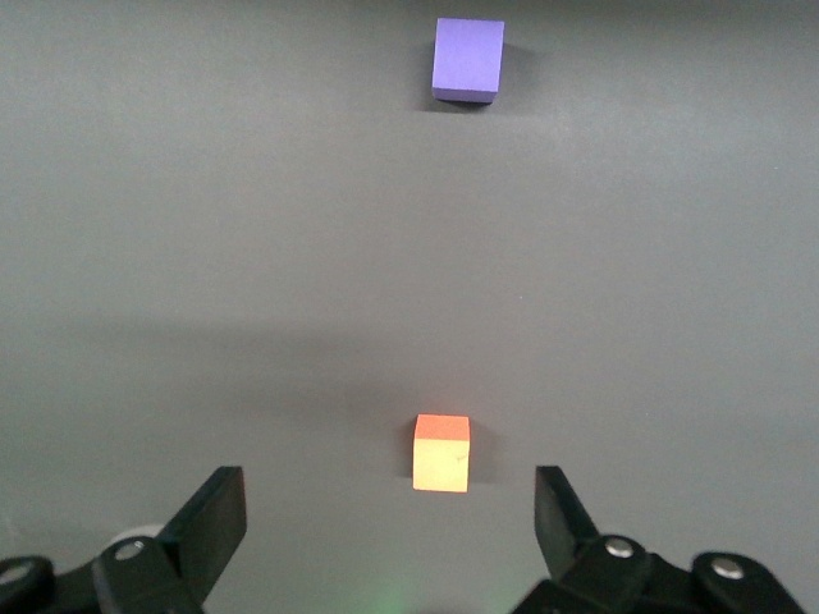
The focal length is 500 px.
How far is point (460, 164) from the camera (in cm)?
52.7
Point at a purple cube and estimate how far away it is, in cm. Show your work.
Location: (467, 58)
Endpoints: (433, 58), (500, 63)
Size in pixels = √((500 - 433)² + (63 - 58)²) = 67 px
Physical size ≈ 6.3 cm
Depth = focal length × physical size / size in pixels = 500 × 6.3 / 67 = 47.0 cm
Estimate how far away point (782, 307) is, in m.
0.532
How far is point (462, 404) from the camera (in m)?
0.587
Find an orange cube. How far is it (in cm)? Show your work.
Location: (442, 454)
Endpoints: (439, 492), (443, 415)
Size in pixels = √((443 - 439)² + (492 - 415)²) = 77 px
Physical size ≈ 8.5 cm
Depth = focal length × physical size / size in pixels = 500 × 8.5 / 77 = 55.2 cm
